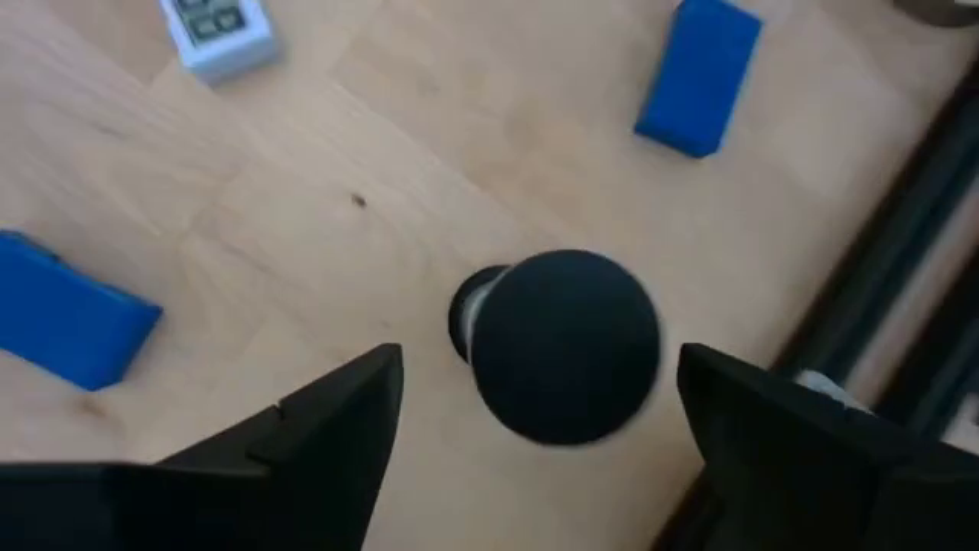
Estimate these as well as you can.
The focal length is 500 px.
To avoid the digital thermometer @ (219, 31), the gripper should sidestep right.
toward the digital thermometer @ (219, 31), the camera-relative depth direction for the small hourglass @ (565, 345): farther
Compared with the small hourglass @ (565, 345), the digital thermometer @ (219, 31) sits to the left in the photo.
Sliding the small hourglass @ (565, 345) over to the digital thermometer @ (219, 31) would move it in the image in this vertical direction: up.
